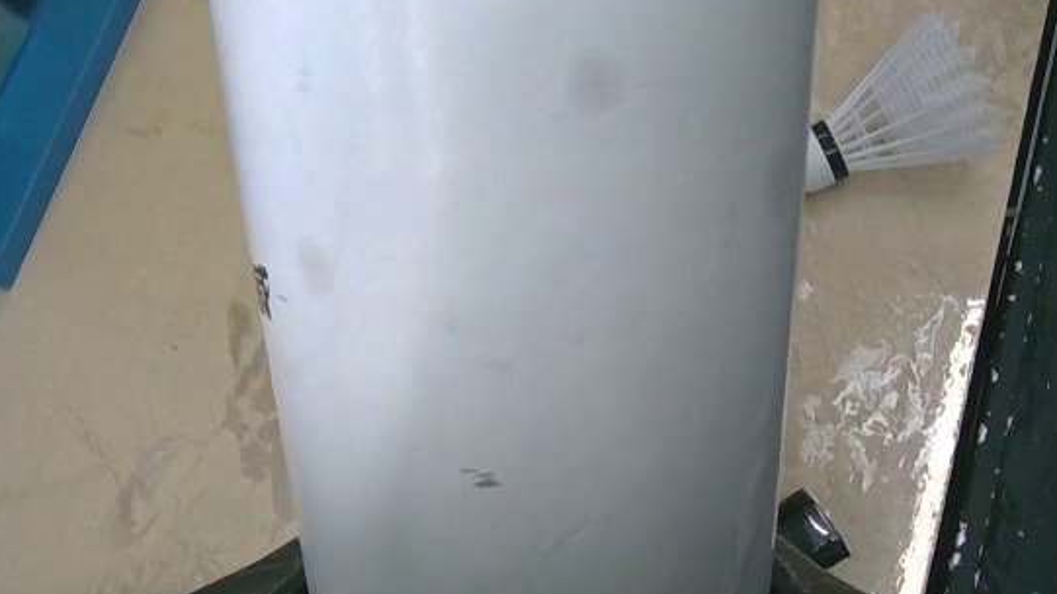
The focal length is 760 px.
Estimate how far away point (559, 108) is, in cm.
6.1
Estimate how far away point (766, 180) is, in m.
0.071
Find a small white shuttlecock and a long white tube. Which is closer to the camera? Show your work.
Small white shuttlecock: at (917, 114), depth ≈ 29.1 cm
Long white tube: at (520, 133), depth ≈ 6.1 cm
Comparison: 6.1 < 29.1
Closer: long white tube
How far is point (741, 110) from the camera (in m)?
0.067
